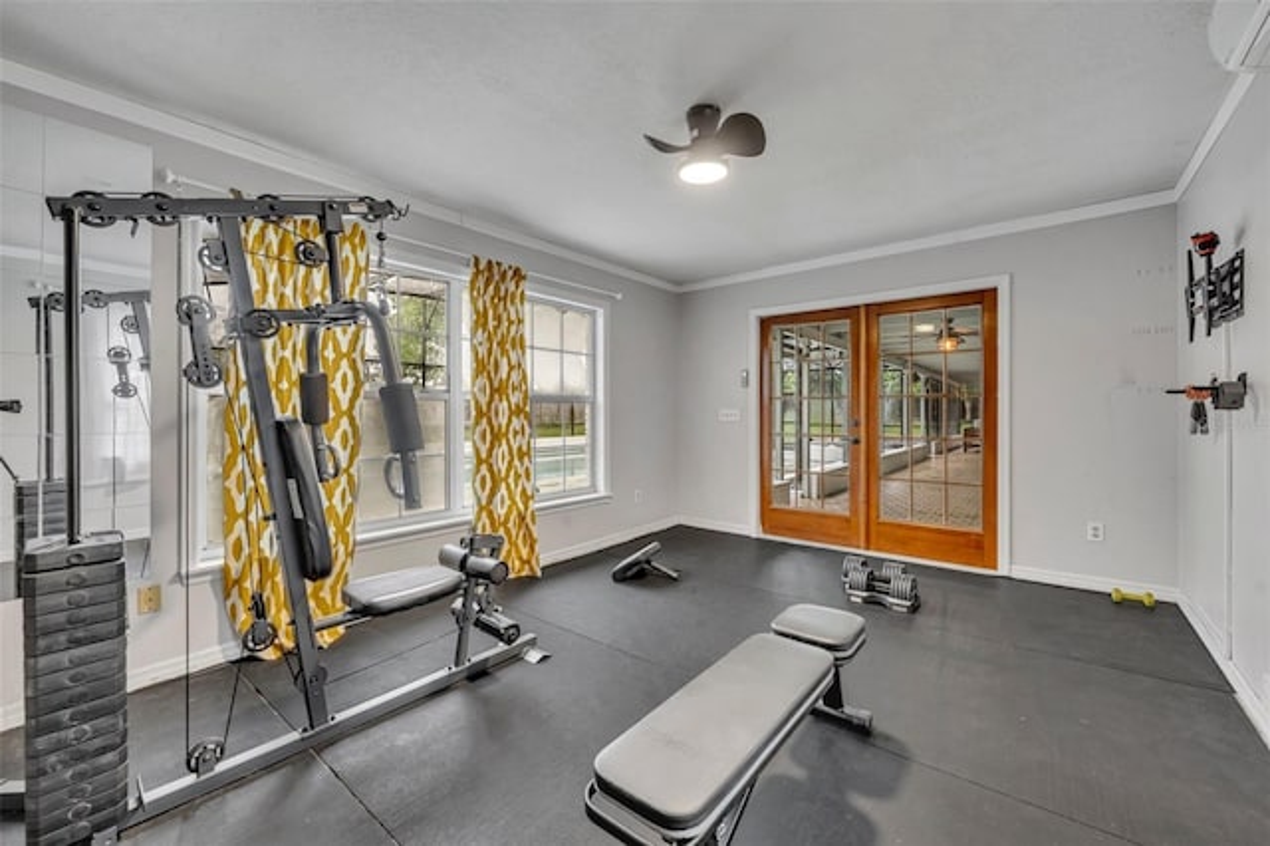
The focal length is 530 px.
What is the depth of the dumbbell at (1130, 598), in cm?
326.4
